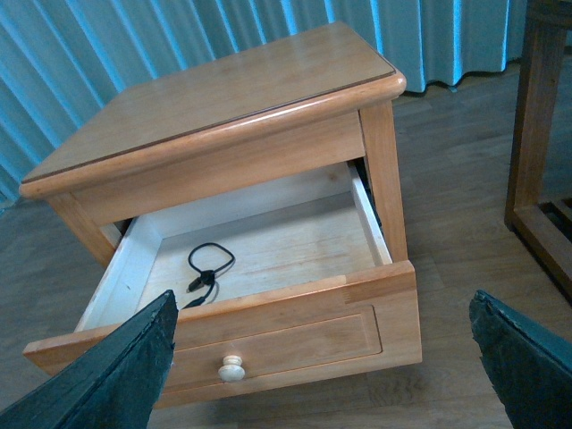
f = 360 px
1. What's the grasp width for the round knob? No need to be exact. Reply in plain English.
About 1 inch, judging by the image.
